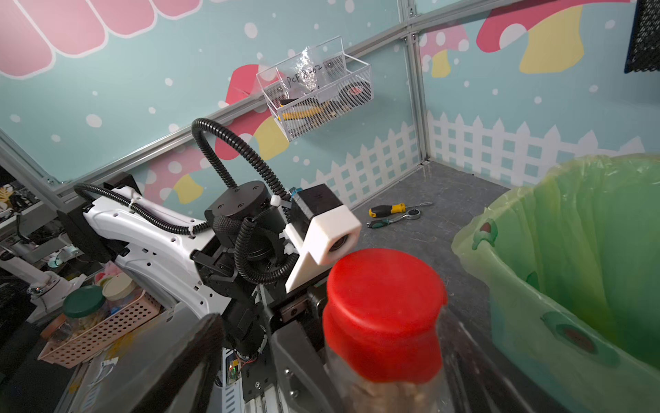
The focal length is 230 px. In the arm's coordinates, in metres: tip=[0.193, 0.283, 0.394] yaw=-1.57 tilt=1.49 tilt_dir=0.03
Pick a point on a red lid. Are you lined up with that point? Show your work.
Red lid: at (386, 291)
Spot straight below the gripper: (350, 375)
Gap right in the picture ≈ 0.027 m
Gap up in the picture ≈ 0.024 m
Picture right, in the arm's axes = (cos(yaw), sin(yaw)) = (cos(-1.57), sin(-1.57)) = (0.001, -1.000)
Picture up, in the arm's axes = (-sin(yaw), cos(yaw)) = (1.000, 0.001)
Move = gap right × picture right + gap up × picture up = 0.027 × (0.001, -1.000) + 0.024 × (1.000, 0.001) = (0.024, -0.027) m
Target = tip + move = (0.193, 0.283) + (0.024, -0.027) = (0.217, 0.256) m
Distance to move = √(0.024² + (-0.027)²) = 0.036 m
Lined up (within 0.02 m)? 0.036 ≥ 0.02, so no
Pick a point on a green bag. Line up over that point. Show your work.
Green bag: at (560, 247)
Spot straight below the gripper: (350, 375)
Gap right in the picture ≈ 0.247 m
Gap up in the picture ≈ 0.170 m
Picture right, in the arm's axes = (cos(yaw), sin(yaw)) = (cos(-1.57), sin(-1.57)) = (0.001, -1.000)
Picture up, in the arm's axes = (-sin(yaw), cos(yaw)) = (1.000, 0.001)
Move = gap right × picture right + gap up × picture up = 0.247 × (0.001, -1.000) + 0.170 × (1.000, 0.001) = (0.170, -0.247) m
Target = tip + move = (0.193, 0.283) + (0.170, -0.247) = (0.363, 0.036) m
Distance to move = √(0.170² + (-0.247)²) = 0.300 m
Already lined up (within 0.02 m)? 0.300 ≥ 0.02, so no
